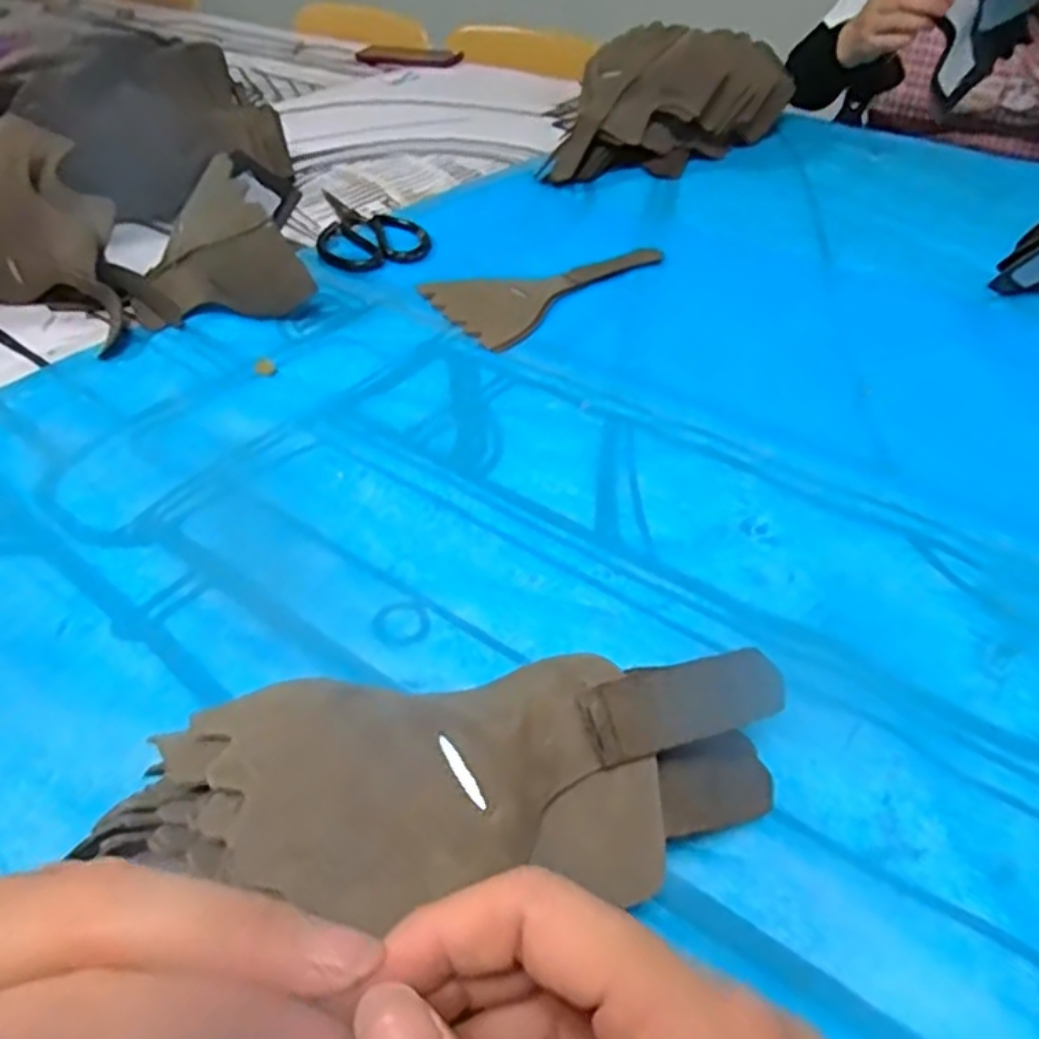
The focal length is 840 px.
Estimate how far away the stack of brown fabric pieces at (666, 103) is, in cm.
92.2
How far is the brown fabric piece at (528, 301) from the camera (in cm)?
67.4
